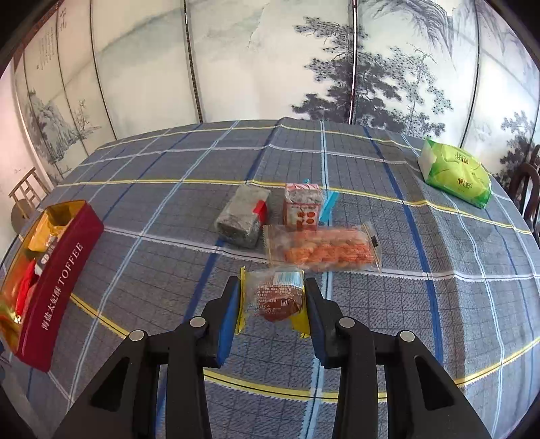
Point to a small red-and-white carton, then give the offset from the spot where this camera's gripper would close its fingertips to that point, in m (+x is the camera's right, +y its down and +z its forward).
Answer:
[302,207], offset (0.026, -0.055, 0.045)

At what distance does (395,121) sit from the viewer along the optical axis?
520 mm

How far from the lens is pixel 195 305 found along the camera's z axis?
0.158 m

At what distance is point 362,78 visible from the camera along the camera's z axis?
44.1 centimetres

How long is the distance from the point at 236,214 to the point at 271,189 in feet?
0.272

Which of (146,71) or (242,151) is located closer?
(242,151)

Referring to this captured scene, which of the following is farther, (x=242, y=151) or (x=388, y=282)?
(x=242, y=151)

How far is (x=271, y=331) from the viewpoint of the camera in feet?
0.468

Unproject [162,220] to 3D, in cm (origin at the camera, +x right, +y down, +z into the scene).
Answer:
(-13.5, -1.1, 23.4)

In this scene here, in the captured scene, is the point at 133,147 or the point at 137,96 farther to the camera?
the point at 137,96

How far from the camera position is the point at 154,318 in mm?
148

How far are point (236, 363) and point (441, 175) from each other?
0.357 meters

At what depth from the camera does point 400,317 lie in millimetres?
138

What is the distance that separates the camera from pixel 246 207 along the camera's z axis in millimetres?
198

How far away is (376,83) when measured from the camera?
0.443m

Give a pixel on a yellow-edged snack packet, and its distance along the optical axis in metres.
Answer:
(276, 297), 0.104 metres

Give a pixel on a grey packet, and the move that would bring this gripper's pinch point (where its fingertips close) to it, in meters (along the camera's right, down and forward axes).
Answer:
(241, 216), offset (-0.028, -0.048, 0.061)

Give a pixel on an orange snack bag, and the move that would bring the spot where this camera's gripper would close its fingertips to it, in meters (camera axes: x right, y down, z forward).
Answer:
[323, 250], offset (0.043, -0.019, 0.039)

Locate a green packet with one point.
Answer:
(455, 172)

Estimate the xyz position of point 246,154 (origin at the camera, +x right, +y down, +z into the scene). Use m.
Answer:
(-0.042, -0.126, 0.334)

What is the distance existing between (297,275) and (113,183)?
405 mm

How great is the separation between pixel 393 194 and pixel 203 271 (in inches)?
10.03
